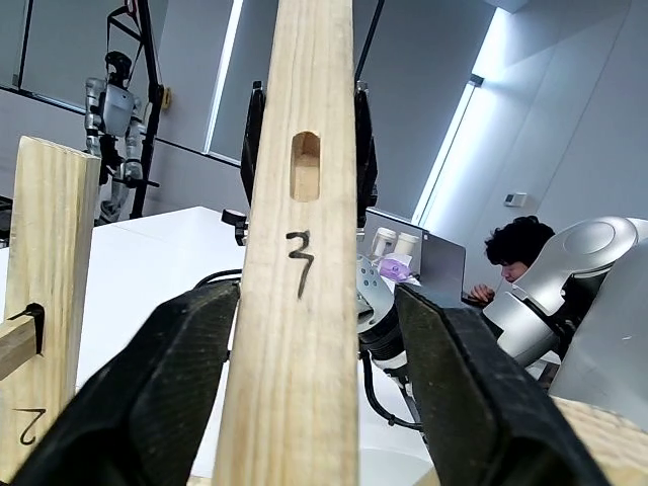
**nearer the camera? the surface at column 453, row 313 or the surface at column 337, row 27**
The surface at column 453, row 313 is in front.

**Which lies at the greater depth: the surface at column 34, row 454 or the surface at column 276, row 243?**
I'd go with the surface at column 276, row 243.

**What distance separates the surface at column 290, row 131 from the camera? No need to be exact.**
Somewhere near 0.11 m.

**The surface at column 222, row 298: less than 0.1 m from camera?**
yep

